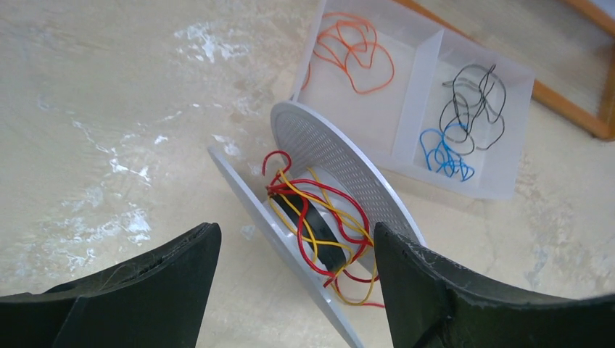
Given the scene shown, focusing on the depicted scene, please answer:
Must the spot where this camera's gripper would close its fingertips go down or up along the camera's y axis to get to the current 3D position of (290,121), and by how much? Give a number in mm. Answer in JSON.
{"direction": "up", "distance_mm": 67}

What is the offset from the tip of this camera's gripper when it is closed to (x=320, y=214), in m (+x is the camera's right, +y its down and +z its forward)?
(0.013, 0.002, 0.074)

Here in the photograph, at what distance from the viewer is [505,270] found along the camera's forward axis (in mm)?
441

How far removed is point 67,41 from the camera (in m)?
0.304

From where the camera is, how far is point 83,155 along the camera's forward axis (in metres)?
0.304

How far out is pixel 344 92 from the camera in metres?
0.380

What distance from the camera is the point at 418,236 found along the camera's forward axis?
0.602 ft

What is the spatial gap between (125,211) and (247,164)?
131 mm

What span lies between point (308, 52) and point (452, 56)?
0.208 m

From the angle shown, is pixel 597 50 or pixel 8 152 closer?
pixel 8 152

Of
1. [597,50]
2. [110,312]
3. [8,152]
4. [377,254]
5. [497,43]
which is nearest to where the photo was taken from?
[110,312]

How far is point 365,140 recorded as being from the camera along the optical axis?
38.6cm

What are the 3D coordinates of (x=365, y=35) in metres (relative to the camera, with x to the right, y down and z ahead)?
(0.066, -0.177, 0.389)

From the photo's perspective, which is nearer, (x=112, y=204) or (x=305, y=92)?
(x=112, y=204)

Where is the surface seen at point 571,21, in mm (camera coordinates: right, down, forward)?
(417, -250, 497)

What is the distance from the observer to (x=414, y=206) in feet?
1.326

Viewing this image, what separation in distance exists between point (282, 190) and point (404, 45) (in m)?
0.287

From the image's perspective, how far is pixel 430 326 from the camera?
80 mm

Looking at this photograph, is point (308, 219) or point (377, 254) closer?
point (377, 254)

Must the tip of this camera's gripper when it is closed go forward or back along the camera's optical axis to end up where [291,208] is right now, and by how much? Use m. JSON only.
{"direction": "forward", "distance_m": 0.079}

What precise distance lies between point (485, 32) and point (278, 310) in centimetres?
47.4

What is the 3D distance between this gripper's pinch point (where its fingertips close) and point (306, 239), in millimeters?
69

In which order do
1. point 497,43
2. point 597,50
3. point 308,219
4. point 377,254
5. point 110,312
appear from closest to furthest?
point 110,312 → point 377,254 → point 308,219 → point 497,43 → point 597,50

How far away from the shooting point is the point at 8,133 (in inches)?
11.33

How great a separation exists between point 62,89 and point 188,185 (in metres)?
0.150

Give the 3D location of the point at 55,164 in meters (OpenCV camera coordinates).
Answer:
(-0.247, -0.012, 0.297)

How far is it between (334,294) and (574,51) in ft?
1.770
